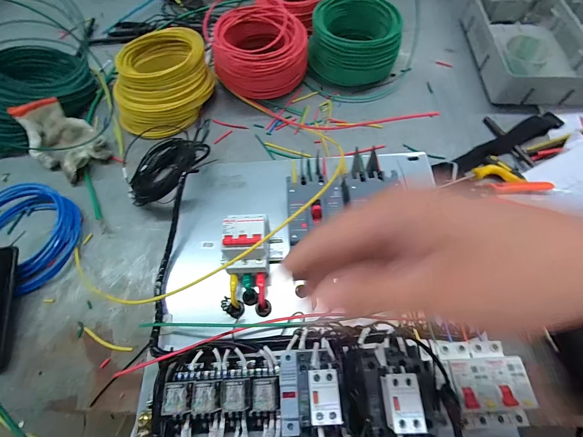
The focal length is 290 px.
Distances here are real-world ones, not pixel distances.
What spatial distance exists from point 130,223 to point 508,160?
0.647 m

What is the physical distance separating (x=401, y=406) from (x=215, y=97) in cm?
59.3

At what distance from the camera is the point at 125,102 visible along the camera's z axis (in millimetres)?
542

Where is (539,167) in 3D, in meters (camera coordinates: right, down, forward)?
(0.413, -0.085, 0.483)

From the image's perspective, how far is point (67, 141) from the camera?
55.6 cm

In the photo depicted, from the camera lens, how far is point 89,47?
65.7 centimetres

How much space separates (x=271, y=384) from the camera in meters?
0.291

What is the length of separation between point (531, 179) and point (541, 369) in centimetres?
29.1

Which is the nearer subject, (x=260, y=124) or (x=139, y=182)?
(x=139, y=182)

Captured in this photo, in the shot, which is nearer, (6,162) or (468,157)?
(468,157)

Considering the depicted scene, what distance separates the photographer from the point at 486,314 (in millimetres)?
126

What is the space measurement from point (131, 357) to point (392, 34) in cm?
69.9

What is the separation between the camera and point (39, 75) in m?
0.605

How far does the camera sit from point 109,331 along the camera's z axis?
390 millimetres

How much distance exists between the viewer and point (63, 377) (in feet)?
1.214

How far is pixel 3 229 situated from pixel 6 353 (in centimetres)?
21.6

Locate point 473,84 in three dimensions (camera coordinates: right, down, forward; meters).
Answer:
(0.367, -0.272, 0.586)

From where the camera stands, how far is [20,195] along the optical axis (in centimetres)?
49.8

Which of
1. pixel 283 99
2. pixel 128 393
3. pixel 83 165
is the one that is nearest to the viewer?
pixel 128 393

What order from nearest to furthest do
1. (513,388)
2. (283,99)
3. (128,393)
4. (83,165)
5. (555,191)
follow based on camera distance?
1. (513,388)
2. (128,393)
3. (555,191)
4. (83,165)
5. (283,99)

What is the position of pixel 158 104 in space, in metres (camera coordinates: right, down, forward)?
(-0.243, -0.209, 0.530)

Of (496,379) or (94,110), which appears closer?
(496,379)

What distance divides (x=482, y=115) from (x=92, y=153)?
2.415ft
